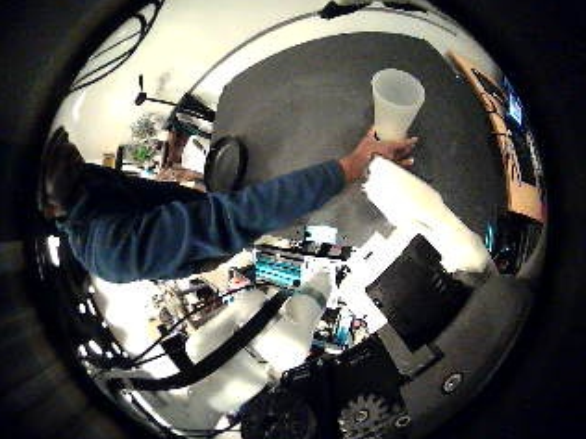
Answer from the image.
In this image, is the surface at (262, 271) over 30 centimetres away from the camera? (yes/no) yes
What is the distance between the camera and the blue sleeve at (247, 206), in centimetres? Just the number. 22.7
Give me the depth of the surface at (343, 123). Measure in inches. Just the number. 13.3
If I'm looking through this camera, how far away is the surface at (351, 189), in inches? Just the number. 13.6
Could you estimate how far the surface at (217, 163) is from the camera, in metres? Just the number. 0.597
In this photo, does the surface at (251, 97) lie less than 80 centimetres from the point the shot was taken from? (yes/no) yes
